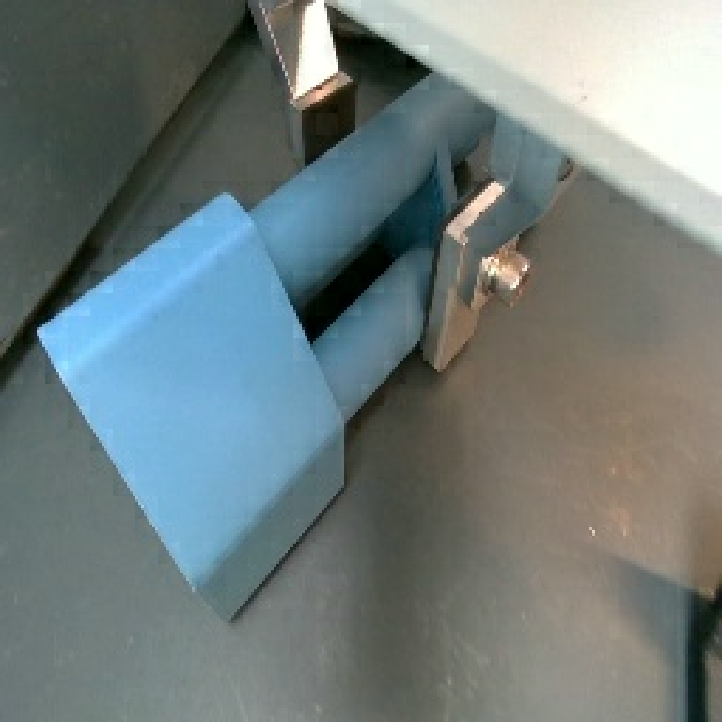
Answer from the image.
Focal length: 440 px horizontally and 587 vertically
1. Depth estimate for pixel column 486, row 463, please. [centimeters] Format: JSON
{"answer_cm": 12.9}
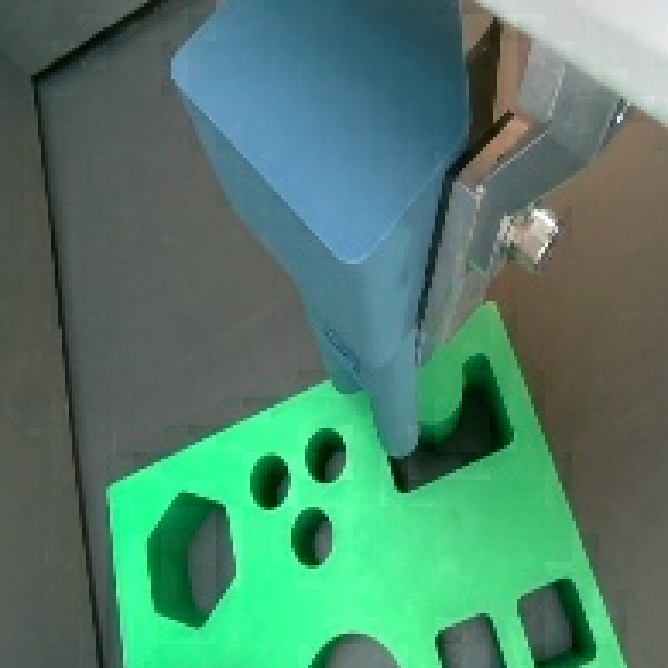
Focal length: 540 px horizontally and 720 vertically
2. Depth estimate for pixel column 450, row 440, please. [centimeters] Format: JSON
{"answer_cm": 31.9}
